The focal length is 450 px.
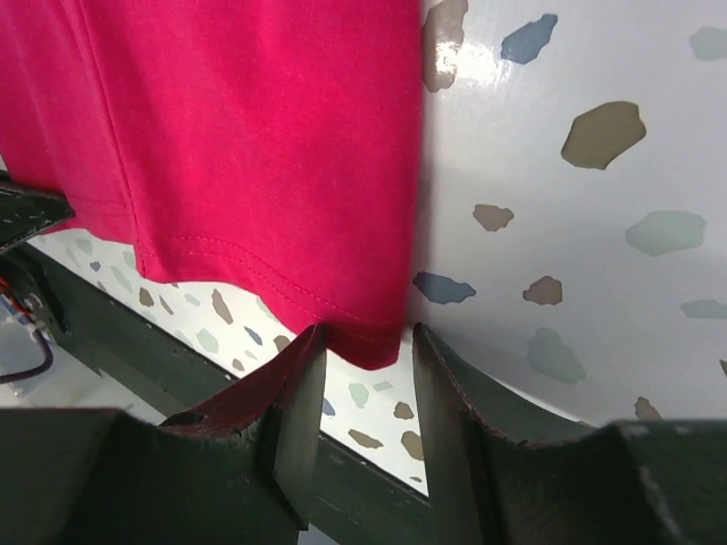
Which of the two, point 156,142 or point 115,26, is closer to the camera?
point 115,26

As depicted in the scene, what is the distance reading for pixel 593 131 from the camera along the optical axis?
3.54 inches

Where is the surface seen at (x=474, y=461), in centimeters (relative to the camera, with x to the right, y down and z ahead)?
(1.5, 2.7, 6.5)

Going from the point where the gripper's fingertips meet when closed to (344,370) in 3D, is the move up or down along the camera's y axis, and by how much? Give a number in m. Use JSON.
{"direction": "down", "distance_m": 0.020}

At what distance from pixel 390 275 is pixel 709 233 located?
0.253 ft

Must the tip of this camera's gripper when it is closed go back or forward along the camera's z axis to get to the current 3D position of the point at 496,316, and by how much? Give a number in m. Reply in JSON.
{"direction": "back", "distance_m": 0.020}

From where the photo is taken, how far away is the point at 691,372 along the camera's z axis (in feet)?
0.351

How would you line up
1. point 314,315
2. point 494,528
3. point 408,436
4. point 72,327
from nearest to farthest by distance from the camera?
point 494,528 → point 314,315 → point 408,436 → point 72,327

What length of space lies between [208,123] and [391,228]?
0.071 m

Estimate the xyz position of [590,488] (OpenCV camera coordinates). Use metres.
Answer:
(0.019, 0.018, 0.038)

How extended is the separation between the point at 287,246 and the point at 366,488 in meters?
0.151

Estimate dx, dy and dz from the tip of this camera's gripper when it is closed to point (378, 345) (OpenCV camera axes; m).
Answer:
(0.003, 0.004, -0.001)

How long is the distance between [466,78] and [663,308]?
0.226 feet

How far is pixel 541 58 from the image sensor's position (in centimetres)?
8.8

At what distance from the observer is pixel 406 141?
0.111 metres

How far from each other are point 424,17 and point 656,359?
0.098 meters

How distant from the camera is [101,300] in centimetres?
29.6

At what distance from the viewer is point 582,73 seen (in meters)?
0.086

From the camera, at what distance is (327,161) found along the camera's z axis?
12.3cm

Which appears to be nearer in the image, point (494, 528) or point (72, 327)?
point (494, 528)

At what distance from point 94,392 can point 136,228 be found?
0.342m

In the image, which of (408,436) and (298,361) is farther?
(408,436)

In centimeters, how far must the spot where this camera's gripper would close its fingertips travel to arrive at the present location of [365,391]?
4.9

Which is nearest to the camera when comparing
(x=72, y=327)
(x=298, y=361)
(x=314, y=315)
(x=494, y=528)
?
(x=494, y=528)

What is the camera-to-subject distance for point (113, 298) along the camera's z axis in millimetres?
290

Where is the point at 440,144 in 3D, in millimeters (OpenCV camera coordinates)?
(17, -33, 109)

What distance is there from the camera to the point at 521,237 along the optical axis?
4.38 inches
